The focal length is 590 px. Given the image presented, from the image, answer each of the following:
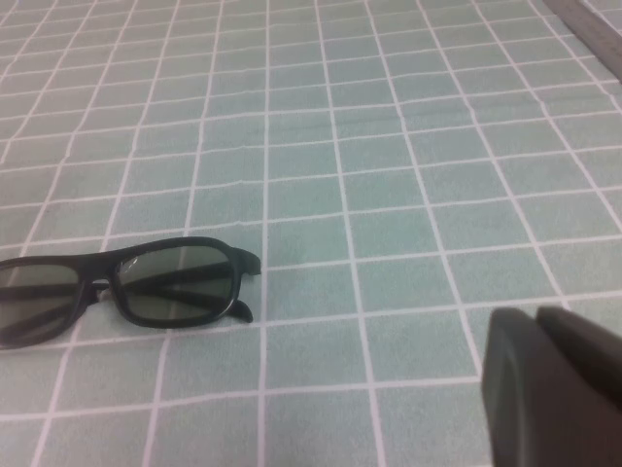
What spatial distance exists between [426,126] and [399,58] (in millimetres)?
112

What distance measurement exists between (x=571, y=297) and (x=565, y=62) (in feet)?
0.86

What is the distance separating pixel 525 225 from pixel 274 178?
16.5cm

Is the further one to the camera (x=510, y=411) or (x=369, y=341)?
(x=369, y=341)

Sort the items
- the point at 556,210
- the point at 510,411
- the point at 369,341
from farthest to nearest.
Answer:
the point at 556,210 → the point at 369,341 → the point at 510,411

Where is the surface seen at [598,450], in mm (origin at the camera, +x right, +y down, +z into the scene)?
(33, 24, 68)

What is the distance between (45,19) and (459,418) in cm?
63.5

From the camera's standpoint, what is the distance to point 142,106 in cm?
49.7

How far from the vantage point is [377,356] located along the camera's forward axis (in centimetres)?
28.9

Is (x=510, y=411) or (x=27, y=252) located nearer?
(x=510, y=411)

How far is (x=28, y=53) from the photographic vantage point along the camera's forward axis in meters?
0.60

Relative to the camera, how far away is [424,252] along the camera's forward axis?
1.113ft

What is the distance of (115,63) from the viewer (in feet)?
1.85

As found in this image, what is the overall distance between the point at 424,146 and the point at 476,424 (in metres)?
0.22

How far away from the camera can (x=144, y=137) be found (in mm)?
460

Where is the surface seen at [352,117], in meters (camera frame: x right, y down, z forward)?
(0.033, -0.099, 0.454)

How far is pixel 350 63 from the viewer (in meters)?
0.52

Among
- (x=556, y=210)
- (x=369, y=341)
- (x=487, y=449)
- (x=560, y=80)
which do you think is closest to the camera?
(x=487, y=449)

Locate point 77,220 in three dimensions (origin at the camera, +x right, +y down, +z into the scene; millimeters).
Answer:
(-153, -17, 392)

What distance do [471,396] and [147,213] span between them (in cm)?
23.5

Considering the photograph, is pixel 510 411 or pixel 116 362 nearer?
pixel 510 411

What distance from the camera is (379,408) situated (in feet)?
0.88

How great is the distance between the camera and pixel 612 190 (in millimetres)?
365
